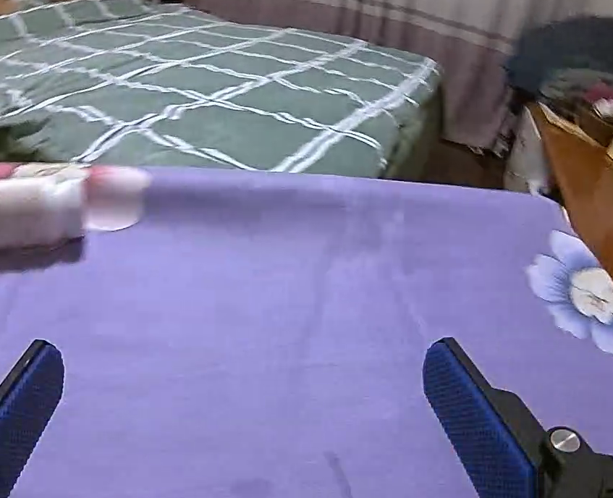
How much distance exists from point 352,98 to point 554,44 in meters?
1.529

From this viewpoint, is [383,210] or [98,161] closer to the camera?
[383,210]

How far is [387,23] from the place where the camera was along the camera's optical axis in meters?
2.612

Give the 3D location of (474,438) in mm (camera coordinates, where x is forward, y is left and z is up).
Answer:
(85, -37, -41)

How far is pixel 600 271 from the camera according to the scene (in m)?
0.346

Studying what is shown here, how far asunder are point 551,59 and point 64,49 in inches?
88.61

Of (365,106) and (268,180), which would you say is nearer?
(268,180)

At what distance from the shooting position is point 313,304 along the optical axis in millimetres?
275

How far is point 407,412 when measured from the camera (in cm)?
22.2

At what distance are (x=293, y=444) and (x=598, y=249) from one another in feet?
2.897

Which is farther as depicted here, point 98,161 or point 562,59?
point 562,59

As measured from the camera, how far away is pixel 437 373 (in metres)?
0.107

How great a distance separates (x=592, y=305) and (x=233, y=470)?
0.310 metres

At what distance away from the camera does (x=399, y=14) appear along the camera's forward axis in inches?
101.28

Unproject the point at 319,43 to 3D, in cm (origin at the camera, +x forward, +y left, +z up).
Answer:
(187.7, -8.2, 93.0)

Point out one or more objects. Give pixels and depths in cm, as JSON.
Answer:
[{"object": "bed", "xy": [170, 88], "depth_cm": 109.2}]

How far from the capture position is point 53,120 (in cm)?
82.2

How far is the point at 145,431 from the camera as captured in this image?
18.3 cm
